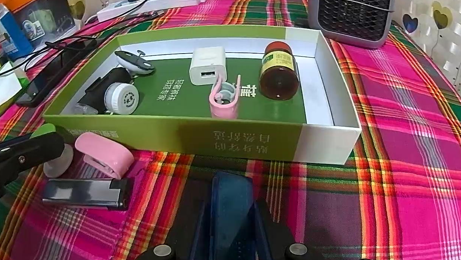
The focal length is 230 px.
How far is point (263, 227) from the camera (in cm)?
9.3
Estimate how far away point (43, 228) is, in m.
0.122
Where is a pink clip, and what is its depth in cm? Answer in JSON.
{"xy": [225, 103], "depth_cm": 17.1}
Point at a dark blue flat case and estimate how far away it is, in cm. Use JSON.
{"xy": [232, 215], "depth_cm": 11.2}
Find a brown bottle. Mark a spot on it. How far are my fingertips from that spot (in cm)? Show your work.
Where the fingertips would meet: at (228, 211), depth ≈ 12.9 cm
Brown bottle: at (279, 73), depth ≈ 16.5 cm
Forward = object depth − fingertip depth = 16.5 − 12.9 = 3.6 cm
Right of the fingertips ≈ 3.9 cm
Down from the fingertips ≈ -9.3 cm
Distance = √(forward² + right² + down²) = √(3.6² + 3.9² + (-9.3)²) = 10.7 cm
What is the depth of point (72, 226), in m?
0.125
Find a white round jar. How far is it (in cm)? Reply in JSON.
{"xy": [122, 99], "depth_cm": 17.0}
